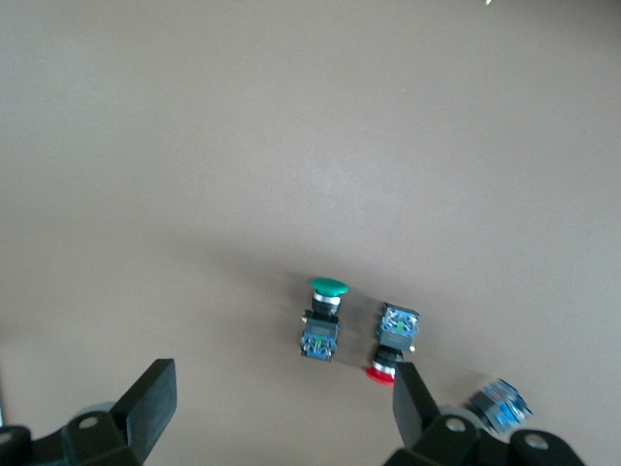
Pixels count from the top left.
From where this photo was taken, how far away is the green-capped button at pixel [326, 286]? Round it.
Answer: Around 15 in.
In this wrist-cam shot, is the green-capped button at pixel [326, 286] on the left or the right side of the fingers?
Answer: Right.
